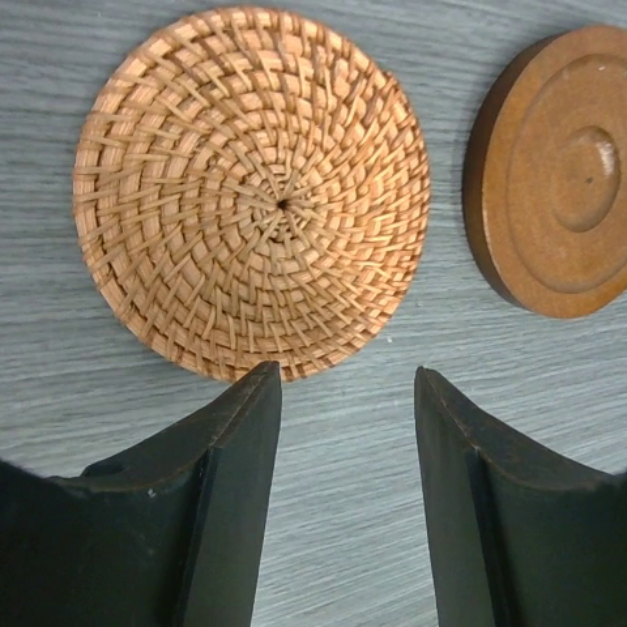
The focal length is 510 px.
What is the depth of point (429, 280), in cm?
18.6
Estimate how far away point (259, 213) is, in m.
0.146
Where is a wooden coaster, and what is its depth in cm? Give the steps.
Pixel: (575, 156)
Opposite edges: (536, 311), (607, 27)
Span in pixels = sqrt((607 - 536)**2 + (311 - 27)**2) = 293 px
Actual span ~ 10.5 cm
Depth = focal length * actual span / span in pixels = 510 * 10.5 / 293 = 18.3 cm
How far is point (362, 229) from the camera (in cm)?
16.2
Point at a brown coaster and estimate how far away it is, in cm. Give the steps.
Pixel: (252, 169)
Opposite edges: (75, 193), (429, 193)
Span in pixels = 429 - 75 = 354 px
Actual span ~ 10.3 cm
Depth = focal length * actual span / span in pixels = 510 * 10.3 / 354 = 14.8 cm
